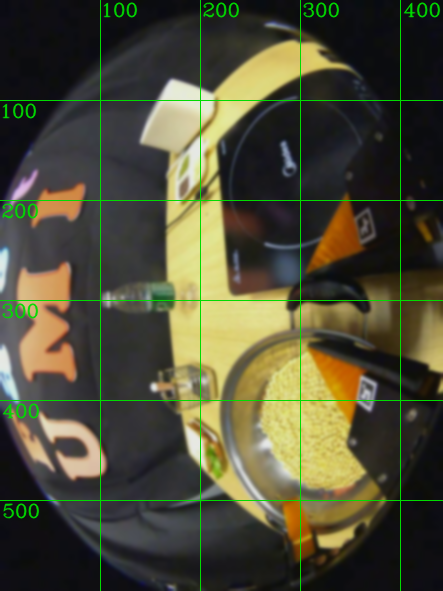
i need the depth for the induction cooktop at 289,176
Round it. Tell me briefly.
That's 16 cm.
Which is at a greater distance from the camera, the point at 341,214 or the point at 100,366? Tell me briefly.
The point at 100,366 is more distant.
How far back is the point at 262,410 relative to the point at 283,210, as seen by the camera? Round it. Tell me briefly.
That's about 5 cm.
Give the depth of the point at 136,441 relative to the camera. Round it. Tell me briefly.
It's roughly 47 cm from the lens.
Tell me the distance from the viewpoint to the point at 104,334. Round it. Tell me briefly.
Around 49 cm.
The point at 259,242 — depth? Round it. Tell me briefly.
Depth: 21 cm.
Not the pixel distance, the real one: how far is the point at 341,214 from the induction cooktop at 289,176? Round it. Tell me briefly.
That's roughly 11 cm.
